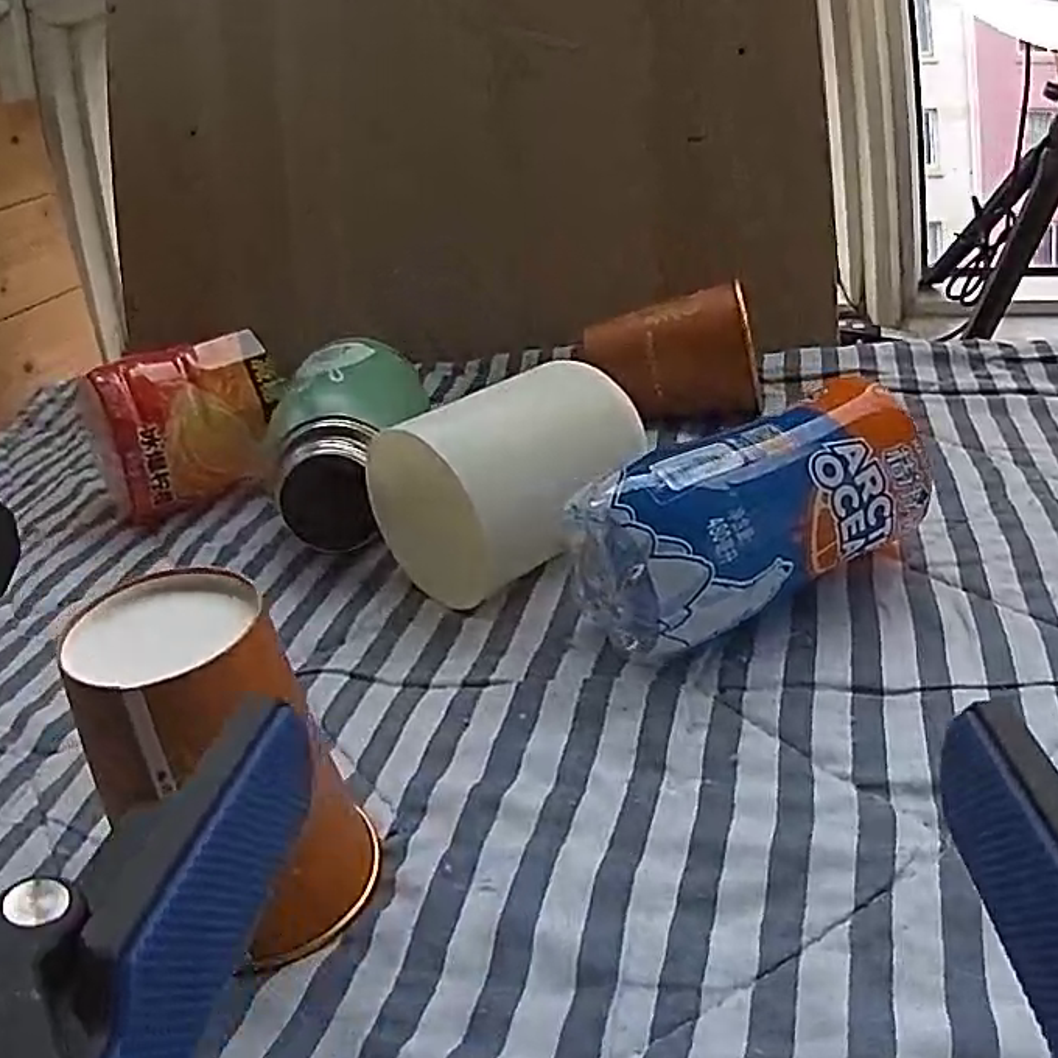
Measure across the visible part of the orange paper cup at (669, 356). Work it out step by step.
Actual size ≈ 5.9 cm
Opposite edges: (658, 303), (682, 415)
Size in the image = √((682 - 658)² + (415 - 303)²) = 115 px
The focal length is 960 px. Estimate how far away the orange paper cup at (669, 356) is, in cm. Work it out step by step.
Depth = focal length × actual size / size in the image = 960 × 5.9 / 115 = 49.3 cm
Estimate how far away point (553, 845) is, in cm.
24.0
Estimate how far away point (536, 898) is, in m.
0.222
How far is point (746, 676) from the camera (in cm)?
30.1
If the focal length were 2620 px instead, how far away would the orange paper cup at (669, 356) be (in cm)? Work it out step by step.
Depth = focal length × actual size / size in the image = 2620 × 5.9 / 115 = 134.4 cm
